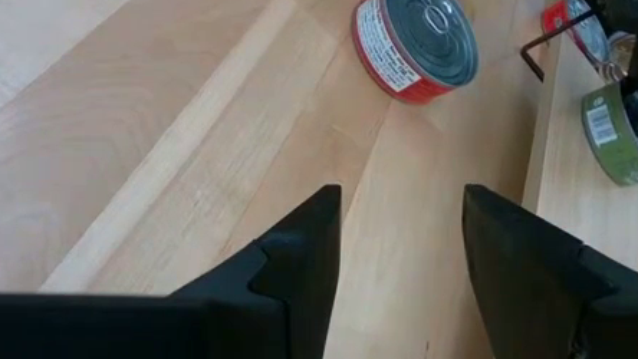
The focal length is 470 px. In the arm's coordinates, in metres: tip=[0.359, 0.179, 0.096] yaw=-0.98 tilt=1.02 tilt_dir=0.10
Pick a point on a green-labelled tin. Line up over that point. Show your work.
Green-labelled tin: at (634, 160)
Spot straight below the gripper: (220, 274)
Offset right in the image ≈ 0.276 m
Offset up in the image ≈ 0.104 m
Image right, in the arm's axes = (cos(yaw), sin(yaw)) = (cos(-0.98), sin(-0.98)) = (0.557, -0.830)
Image up, in the arm's axes = (-sin(yaw), cos(yaw)) = (0.830, 0.557)
Move = offset right × image right + offset up × image up = 0.276 × (0.557, -0.830) + 0.104 × (0.830, 0.557) = (0.240, -0.171) m
Goal = tip + move = (0.359, 0.179) + (0.240, -0.171) = (0.599, 0.008) m
Distance to move = √(0.240² + (-0.171)²) = 0.295 m
Already lined up (within 0.02 m)? 0.295 ≥ 0.02, so no
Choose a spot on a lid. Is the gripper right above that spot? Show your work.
Lid: at (433, 29)
Spot straight below the gripper: (220, 274)
Offset right in the image ≈ 0.105 m
Offset up in the image ≈ 0.161 m
Image right, in the arm's axes = (cos(yaw), sin(yaw)) = (cos(-0.98), sin(-0.98)) = (0.557, -0.830)
Image up, in the arm's axes = (-sin(yaw), cos(yaw)) = (0.830, 0.557)
Move = offset right × image right + offset up × image up = 0.105 × (0.557, -0.830) + 0.161 × (0.830, 0.557) = (0.192, 0.003) m
Goal = tip + move = (0.359, 0.179) + (0.192, 0.003) = (0.551, 0.182) m
Distance to move = √(0.192² + 0.003²) = 0.192 m
Lined up (within 0.02 m)? 0.192 ≥ 0.02, so no
